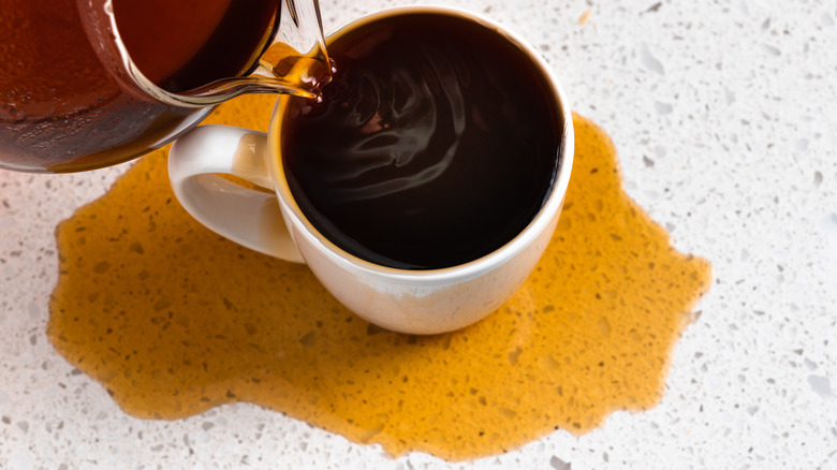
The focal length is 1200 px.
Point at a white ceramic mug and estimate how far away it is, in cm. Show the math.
Position in the image: (326, 258)
Endpoints: (172, 177), (536, 261)
Size in pixels = sqrt((536 - 172)**2 + (261 - 177)**2) = 374 px
Physical size ~ 10.9 cm
Distance from the camera = focal length * physical size / size in pixels = 1200 * 10.9 / 374 = 35.0 cm
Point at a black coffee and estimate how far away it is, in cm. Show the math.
Position in the image: (423, 142)
Endpoints: (290, 185), (554, 101)
Size in pixels = sqrt((554 - 290)**2 + (185 - 101)**2) = 277 px
Physical size ~ 8.2 cm
Distance from the camera = focal length * physical size / size in pixels = 1200 * 8.2 / 277 = 35.5 cm
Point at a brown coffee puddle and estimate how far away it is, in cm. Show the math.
Position in the image: (348, 365)
Endpoints: (53, 311), (680, 333)
Size in pixels = sqrt((680 - 53)**2 + (333 - 311)**2) = 627 px
Physical size ~ 21.7 cm
Distance from the camera = focal length * physical size / size in pixels = 1200 * 21.7 / 627 = 41.5 cm
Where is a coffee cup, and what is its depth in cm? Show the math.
Position in the image: (323, 238)
Endpoints: (181, 203), (571, 161)
Size in pixels = sqrt((571 - 181)**2 + (203 - 161)**2) = 392 px
Physical size ~ 11.5 cm
Distance from the camera = focal length * physical size / size in pixels = 1200 * 11.5 / 392 = 35.2 cm
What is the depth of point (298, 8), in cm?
34.3
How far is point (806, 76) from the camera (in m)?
0.45
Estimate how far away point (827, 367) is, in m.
0.41
